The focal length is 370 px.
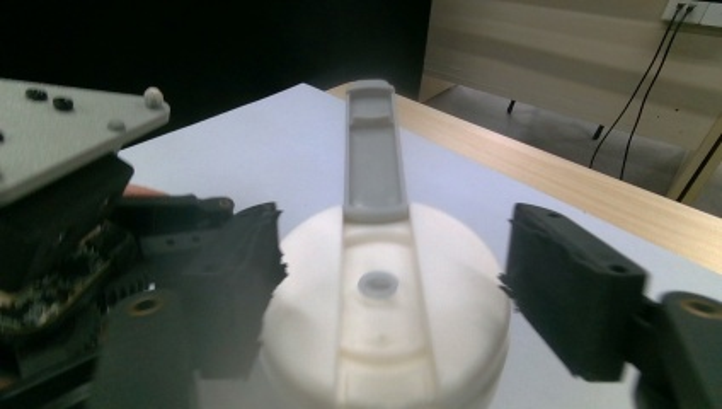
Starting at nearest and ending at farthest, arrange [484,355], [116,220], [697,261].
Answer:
[484,355]
[116,220]
[697,261]

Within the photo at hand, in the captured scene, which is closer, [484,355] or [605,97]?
[484,355]

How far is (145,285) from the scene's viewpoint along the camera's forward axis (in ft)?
0.445

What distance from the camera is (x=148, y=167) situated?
1.246 ft

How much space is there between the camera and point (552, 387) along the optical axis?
0.201 m

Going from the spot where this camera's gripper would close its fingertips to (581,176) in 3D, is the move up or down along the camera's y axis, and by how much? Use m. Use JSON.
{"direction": "up", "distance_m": 0.035}

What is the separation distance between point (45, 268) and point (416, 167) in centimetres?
30.3

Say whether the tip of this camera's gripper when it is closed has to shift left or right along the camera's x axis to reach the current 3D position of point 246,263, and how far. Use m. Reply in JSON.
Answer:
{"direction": "left", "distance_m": 0.031}

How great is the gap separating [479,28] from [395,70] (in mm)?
415

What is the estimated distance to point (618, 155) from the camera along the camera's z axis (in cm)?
156.7

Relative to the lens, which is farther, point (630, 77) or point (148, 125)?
point (630, 77)

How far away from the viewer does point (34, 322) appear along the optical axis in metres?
0.103

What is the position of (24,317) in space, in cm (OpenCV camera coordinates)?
(-9.4, 3.2, 10.3)

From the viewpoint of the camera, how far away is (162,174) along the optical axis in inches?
14.51

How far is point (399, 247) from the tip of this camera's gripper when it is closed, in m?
0.010

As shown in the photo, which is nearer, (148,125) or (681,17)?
(148,125)

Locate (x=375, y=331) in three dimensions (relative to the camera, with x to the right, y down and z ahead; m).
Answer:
(0.004, 0.035, 0.101)

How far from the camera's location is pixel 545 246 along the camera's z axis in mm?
80

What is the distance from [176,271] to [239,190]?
0.691 ft

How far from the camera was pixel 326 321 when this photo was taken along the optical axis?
10.5cm

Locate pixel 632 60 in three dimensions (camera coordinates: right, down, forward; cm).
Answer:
(81.0, -42.7, 109.3)

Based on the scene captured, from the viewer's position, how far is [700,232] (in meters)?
0.312

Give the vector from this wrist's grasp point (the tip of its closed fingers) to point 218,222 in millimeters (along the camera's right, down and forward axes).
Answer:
(-72, 2, 54)

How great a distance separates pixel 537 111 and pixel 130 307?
82.50 inches

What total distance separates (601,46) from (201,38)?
44.79 inches

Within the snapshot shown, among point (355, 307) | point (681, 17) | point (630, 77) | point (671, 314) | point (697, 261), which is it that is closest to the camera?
point (671, 314)

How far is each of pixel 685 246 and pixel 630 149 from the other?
5.322 ft
